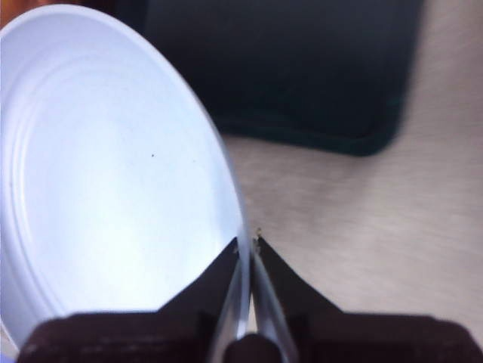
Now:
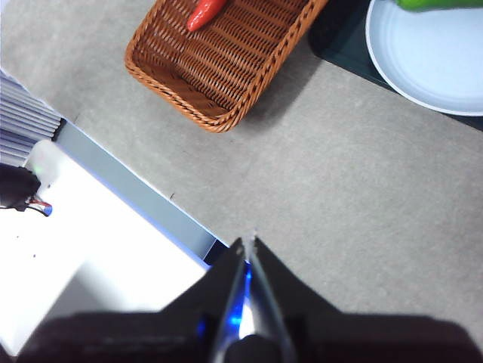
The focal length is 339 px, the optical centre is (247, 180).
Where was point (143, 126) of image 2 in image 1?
out of view
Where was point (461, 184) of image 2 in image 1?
[311, 222]
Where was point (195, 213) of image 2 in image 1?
hidden
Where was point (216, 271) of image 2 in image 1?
on the gripper
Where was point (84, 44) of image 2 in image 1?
out of view
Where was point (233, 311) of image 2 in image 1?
on the gripper
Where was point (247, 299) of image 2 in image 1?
moved
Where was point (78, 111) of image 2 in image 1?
out of view
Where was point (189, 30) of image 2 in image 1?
out of view
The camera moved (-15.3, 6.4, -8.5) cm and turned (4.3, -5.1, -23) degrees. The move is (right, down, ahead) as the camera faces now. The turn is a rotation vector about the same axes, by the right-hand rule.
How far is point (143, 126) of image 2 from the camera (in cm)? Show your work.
Same point in image 1: out of view, so can't triangulate
Estimated depth ≈ 47.4 cm
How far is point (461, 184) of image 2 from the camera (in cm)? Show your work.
Same point in image 1: (311, 222)
Lens distortion: small
With the camera's turn undone = (311, 222) rotated by (-4.3, 5.1, 23) degrees = (316, 277)
Shift in x = 316 − 461 = -145 px
Pixels from centre = 316 − 247 = 69 px
Depth = (focal length × move right − pixels from centre × move ahead) / shift = (339 × (-15.3) − 69 × (-8.5)) / (-145) = (-5186.7 − (-586.5)) / (-145) = -4600.2 / (-145) = 31.7 cm
